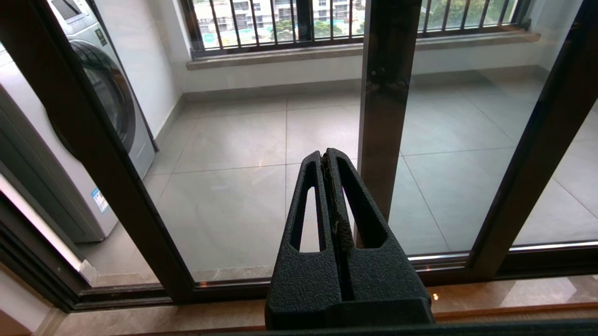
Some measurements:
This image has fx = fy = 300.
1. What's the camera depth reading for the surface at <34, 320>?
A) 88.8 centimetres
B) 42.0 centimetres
A
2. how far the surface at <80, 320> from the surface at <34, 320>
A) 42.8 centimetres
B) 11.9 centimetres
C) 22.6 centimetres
B
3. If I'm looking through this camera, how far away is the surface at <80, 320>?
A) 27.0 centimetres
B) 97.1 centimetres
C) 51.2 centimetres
B
